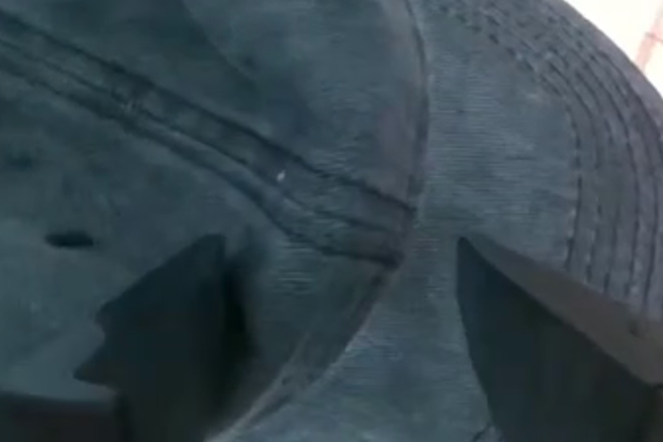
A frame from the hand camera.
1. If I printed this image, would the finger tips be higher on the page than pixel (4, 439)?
yes
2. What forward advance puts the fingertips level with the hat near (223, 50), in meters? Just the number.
0.018
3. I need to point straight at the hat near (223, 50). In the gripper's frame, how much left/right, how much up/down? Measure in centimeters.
left: 2.2; up: 3.4
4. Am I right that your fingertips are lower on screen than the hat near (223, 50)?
yes
